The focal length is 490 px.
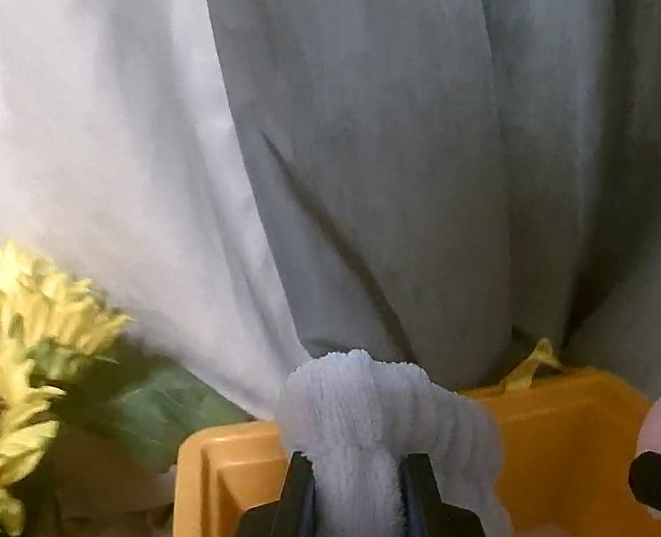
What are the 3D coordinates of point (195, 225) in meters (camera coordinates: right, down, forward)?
(-0.073, -0.024, 0.259)

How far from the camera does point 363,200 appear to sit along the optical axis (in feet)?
0.880

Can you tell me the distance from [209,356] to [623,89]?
1.080 ft

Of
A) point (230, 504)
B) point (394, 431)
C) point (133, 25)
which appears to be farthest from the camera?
point (230, 504)

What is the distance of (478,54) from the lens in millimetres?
219

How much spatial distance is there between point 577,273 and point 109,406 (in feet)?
0.997

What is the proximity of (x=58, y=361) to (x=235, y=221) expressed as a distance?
0.522 feet

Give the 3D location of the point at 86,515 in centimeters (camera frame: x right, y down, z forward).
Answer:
(-19.5, 18.4, 31.2)

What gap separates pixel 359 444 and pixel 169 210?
0.589ft

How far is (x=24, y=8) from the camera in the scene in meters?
0.189

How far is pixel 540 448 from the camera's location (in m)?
0.297

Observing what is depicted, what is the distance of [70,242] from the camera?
0.241 meters

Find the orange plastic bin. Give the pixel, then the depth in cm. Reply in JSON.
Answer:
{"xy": [572, 440], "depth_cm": 30.1}

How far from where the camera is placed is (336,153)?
26.3 cm

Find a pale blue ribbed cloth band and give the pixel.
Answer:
(390, 422)

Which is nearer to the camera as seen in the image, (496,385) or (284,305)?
(496,385)

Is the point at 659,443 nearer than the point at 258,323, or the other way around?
the point at 659,443

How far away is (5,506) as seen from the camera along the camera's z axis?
0.110m

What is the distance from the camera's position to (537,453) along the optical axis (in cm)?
29.8
